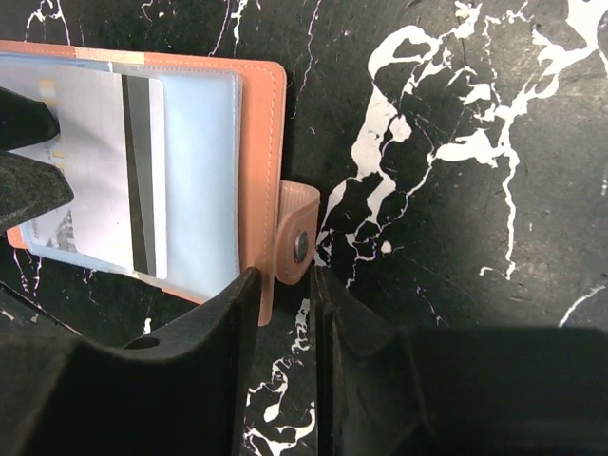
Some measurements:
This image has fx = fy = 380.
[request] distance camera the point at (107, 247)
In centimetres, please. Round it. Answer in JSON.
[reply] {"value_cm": 17}
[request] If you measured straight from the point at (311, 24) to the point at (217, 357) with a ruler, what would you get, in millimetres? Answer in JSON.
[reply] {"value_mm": 109}
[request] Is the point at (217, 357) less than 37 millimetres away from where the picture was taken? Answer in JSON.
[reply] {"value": false}
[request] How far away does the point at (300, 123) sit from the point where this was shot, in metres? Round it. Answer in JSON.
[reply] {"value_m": 0.14}
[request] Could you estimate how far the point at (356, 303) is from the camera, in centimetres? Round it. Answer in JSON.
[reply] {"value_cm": 10}
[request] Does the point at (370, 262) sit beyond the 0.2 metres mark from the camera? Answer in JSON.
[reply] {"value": false}
